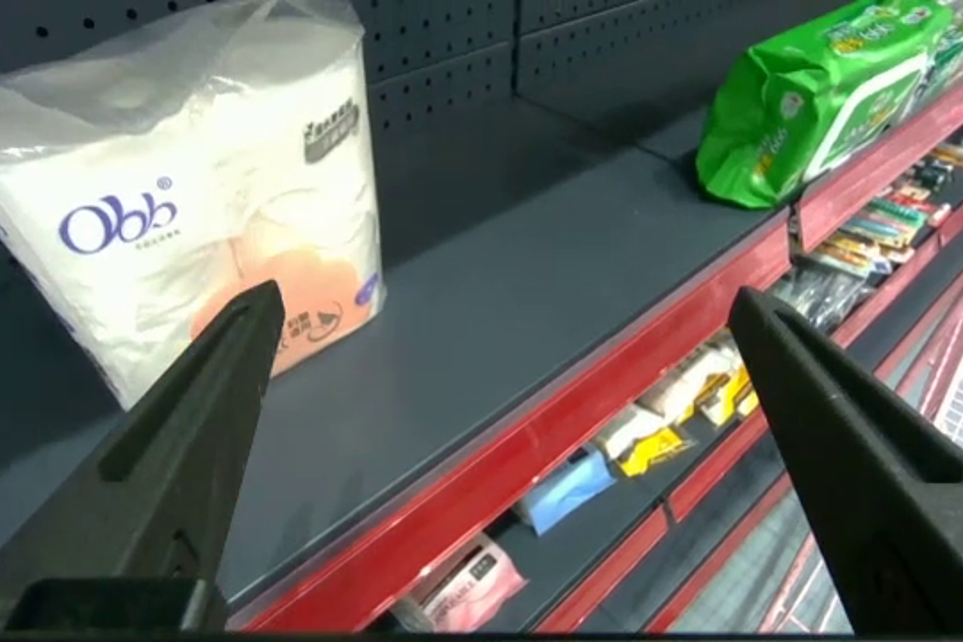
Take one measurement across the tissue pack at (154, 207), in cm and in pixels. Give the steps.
Real size: about 15.8 cm
Endpoints: (0, 237), (373, 167)
Size in the image = sqrt((373 - 0)^2 + (237 - 167)^2) = 380 px
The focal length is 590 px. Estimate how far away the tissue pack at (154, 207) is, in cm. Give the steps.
Distance = focal length * real size / size in the image = 590 * 15.8 / 380 = 24.5 cm
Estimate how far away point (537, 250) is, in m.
0.41
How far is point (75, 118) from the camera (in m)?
0.20
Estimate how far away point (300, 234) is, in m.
0.29
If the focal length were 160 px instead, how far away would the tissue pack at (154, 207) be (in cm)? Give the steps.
Distance = focal length * real size / size in the image = 160 * 15.8 / 380 = 6.7 cm
